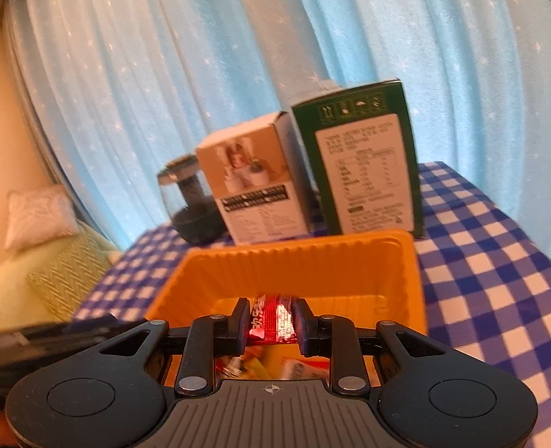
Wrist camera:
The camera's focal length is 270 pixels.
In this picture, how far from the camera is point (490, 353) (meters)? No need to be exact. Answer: Roughly 0.16 meters from the viewpoint.
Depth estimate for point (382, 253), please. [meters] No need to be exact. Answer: The camera is 0.25 meters from point (382, 253).
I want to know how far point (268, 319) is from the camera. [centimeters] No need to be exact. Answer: Its depth is about 13 centimeters.
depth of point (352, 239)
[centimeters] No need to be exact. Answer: Close to 26 centimeters.
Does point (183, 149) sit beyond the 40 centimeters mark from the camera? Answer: yes
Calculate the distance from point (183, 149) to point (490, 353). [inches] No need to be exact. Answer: Somewhere around 34 inches.
